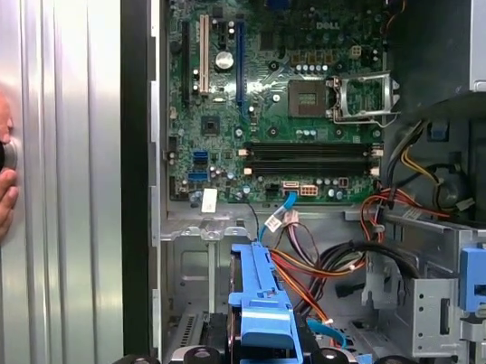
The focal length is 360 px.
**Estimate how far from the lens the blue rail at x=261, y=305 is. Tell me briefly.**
The depth of the blue rail at x=261, y=305 is 134 millimeters.

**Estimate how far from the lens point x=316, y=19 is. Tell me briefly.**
The depth of point x=316, y=19 is 411 millimeters.

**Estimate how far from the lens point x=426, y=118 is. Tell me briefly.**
The depth of point x=426, y=118 is 392 millimeters.

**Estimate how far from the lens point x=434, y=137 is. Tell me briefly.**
The depth of point x=434, y=137 is 424 millimeters.

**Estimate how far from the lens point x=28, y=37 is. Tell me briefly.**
The depth of point x=28, y=37 is 420 millimeters.

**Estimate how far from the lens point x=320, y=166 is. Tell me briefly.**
The depth of point x=320, y=166 is 408 millimeters.

